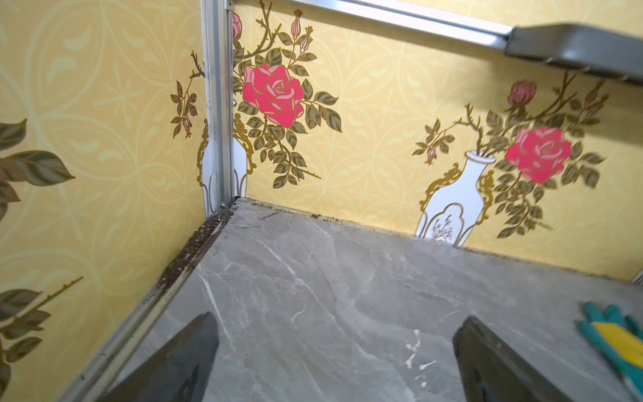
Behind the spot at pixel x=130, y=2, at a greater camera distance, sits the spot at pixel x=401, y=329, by 10.7 centimeters.
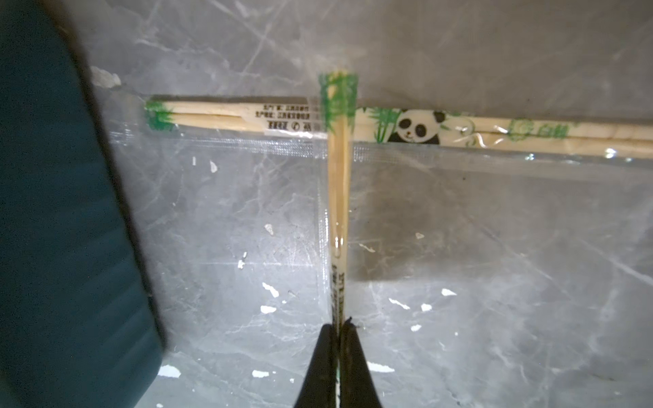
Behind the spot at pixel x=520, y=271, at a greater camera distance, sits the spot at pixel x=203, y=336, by 4.9 centimeters.
